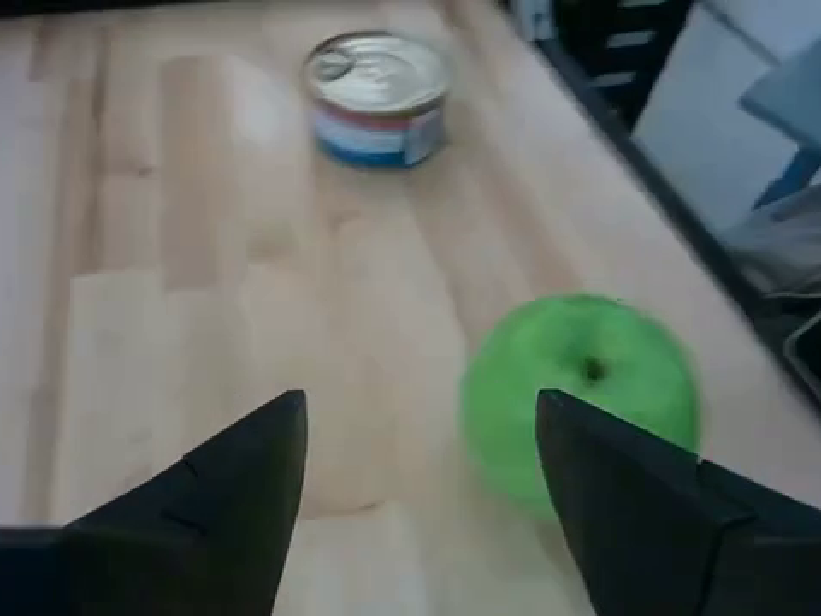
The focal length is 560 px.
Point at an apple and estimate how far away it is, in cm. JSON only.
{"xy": [573, 343], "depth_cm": 17.9}
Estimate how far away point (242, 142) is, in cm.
33.9
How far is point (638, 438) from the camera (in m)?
0.083
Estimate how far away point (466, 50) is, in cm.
41.2
